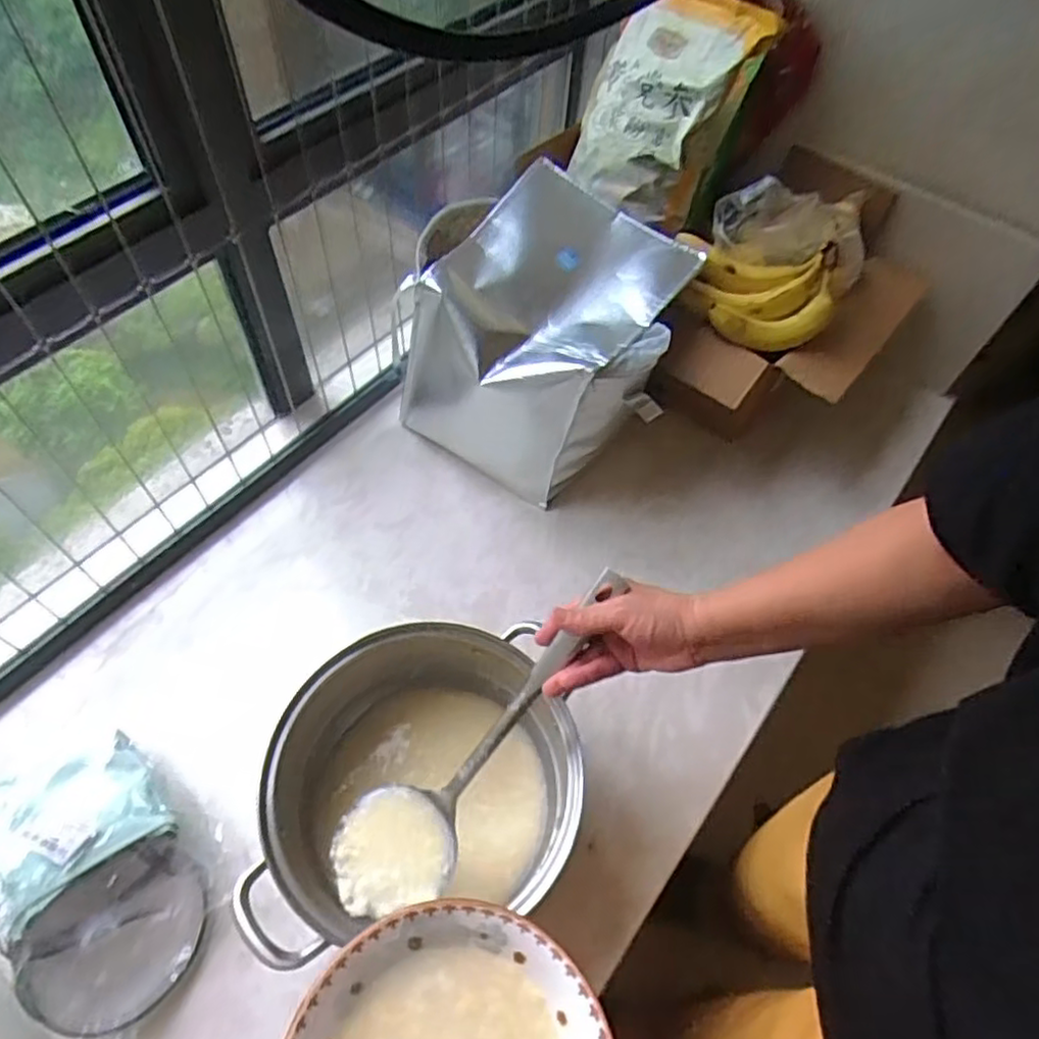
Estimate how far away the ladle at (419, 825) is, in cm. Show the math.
Edges: (329, 864), (629, 586)
Physical size ≈ 35.7 cm
Size in the image = √((629 - 329)² + (864 - 586)²) = 409 px
Focal length ≈ 690 px
Depth = focal length · physical size / size in the image = 690 · 35.7 / 409 = 60.2 cm
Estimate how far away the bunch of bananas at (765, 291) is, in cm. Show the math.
Edges: (679, 298), (838, 298)
Physical size ≈ 21.9 cm
Size in the image = 838 - 679 = 159 px
Depth = focal length · physical size / size in the image = 690 · 21.9 / 159 = 95.0 cm
